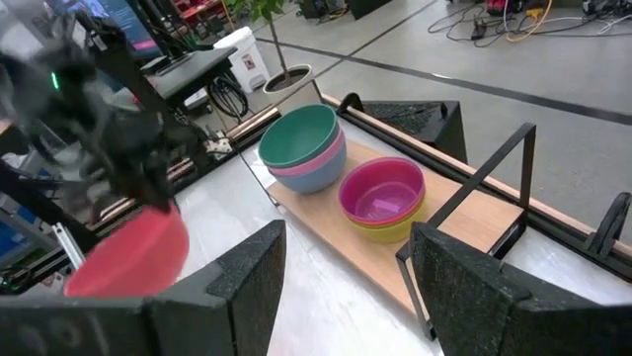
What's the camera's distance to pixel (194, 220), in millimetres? I'd say 761 mm.
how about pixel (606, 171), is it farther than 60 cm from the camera Yes
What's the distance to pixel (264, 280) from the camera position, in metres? Roughly 0.080 m from the viewpoint.
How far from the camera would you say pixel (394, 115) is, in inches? The camera is 50.1 in from pixel (394, 115).
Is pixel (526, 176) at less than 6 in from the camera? No
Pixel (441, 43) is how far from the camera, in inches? Approximately 116.1 in.
